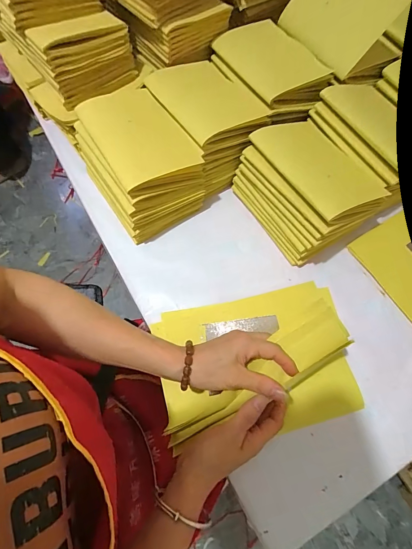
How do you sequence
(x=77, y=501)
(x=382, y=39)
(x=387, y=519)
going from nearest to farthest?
(x=77, y=501), (x=382, y=39), (x=387, y=519)

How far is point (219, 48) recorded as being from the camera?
508mm

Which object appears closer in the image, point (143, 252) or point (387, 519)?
point (143, 252)

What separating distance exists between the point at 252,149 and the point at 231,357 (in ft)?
0.900

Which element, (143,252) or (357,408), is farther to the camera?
(143,252)

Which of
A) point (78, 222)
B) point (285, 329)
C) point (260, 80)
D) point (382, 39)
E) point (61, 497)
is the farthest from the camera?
point (78, 222)

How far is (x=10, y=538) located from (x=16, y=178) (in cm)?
183.2

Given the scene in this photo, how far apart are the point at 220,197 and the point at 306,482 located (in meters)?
0.397

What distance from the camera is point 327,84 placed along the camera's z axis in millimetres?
443

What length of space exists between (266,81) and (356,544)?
1397 millimetres

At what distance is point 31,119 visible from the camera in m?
1.737

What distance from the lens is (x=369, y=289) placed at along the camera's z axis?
444 millimetres

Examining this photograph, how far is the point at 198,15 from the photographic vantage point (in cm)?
45.7

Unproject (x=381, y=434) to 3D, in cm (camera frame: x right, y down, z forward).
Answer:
(20.8, 18.9, 37.2)

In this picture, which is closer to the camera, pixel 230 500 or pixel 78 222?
pixel 230 500

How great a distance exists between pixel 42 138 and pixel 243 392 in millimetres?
1923

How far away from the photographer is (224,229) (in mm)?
478

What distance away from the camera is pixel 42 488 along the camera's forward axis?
0.166m

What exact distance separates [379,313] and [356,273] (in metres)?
0.063

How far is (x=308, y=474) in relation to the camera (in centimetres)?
36.2

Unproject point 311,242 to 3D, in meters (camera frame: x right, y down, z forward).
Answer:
(0.134, -0.040, 0.398)

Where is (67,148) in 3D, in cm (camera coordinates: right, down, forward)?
(-22.6, -20.7, 51.5)

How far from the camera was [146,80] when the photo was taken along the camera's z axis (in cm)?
46.5
